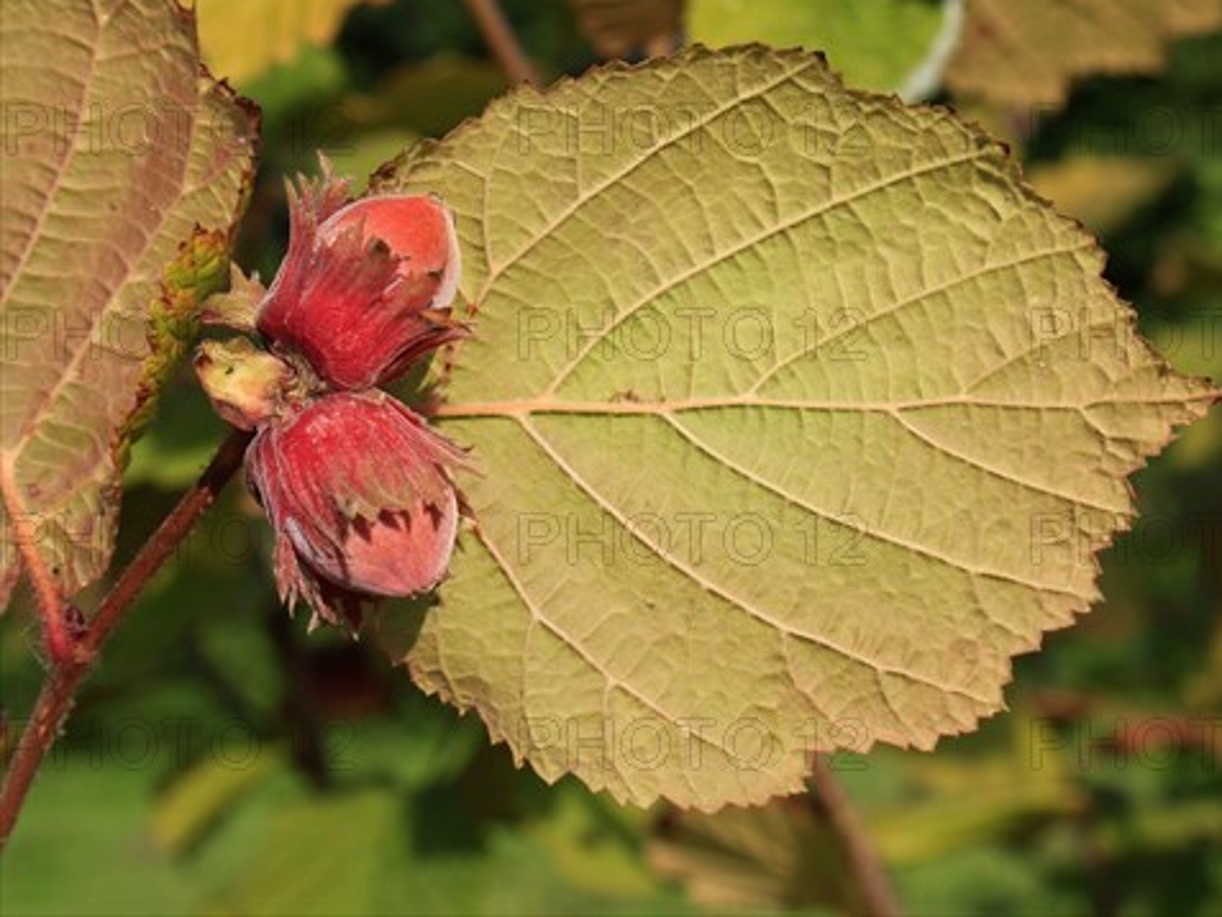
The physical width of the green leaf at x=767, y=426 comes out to 9 cm.
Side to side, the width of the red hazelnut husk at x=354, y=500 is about 2 cm.
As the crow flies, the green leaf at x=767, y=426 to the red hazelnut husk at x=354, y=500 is 6 cm.
